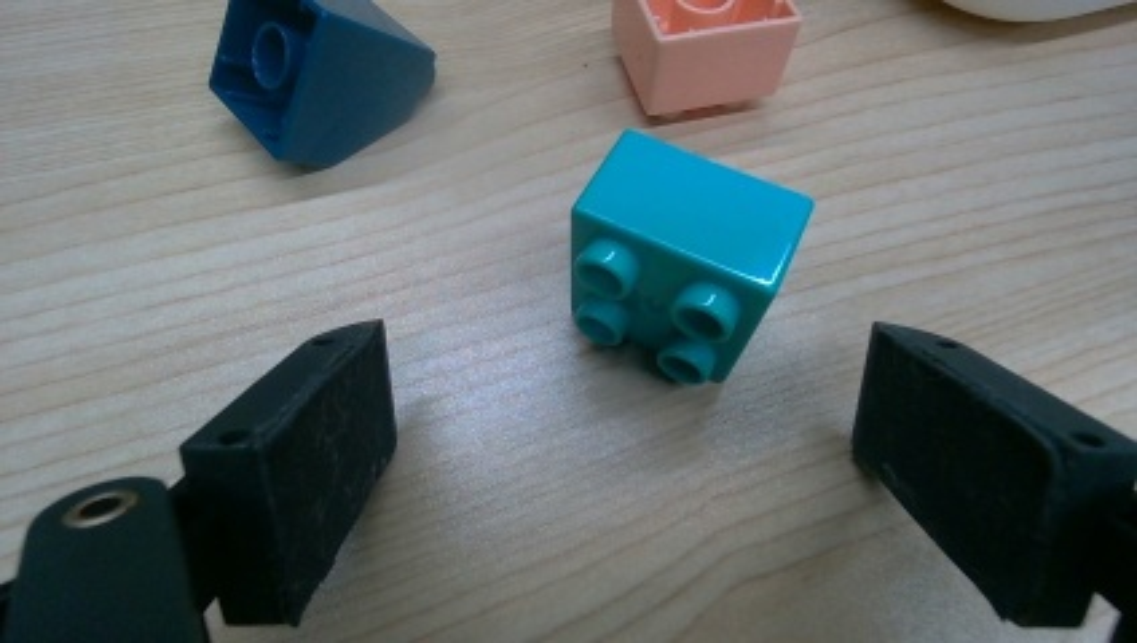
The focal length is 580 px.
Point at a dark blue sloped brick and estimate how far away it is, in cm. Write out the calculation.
Location: (320, 79)
Edges: (210, 85), (430, 85)
Size in the image = 430 - 210 = 220 px
Real size: about 4.7 cm
Distance from the camera = focal length * real size / size in the image = 580 * 4.7 / 220 = 12.4 cm
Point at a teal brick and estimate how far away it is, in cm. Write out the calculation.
Location: (690, 253)
Edges: (572, 214), (771, 302)
Size in the image = sqrt((771 - 572)^2 + (302 - 214)^2) = 218 px
Real size: about 3.1 cm
Distance from the camera = focal length * real size / size in the image = 580 * 3.1 / 218 = 8.2 cm
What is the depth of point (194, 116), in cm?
14.0
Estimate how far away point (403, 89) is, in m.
0.132
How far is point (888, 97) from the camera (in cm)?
14.3
